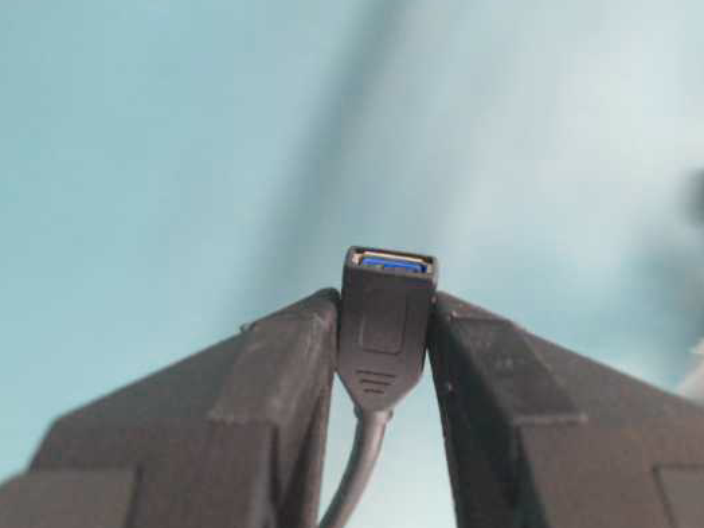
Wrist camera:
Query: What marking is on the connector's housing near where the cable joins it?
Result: A few short raised ridges or lines
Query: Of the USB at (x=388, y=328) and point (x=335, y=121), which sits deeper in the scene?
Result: Point (x=335, y=121)
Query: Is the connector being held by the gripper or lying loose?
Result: It is being held between the two gripper fingers.
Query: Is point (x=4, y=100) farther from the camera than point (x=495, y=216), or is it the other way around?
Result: Point (x=495, y=216)
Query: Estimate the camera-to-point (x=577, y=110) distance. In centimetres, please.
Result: 43.6 centimeters
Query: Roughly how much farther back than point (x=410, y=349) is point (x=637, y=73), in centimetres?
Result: 29.9 centimeters
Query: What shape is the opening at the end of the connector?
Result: The opening is a flat rectangle.
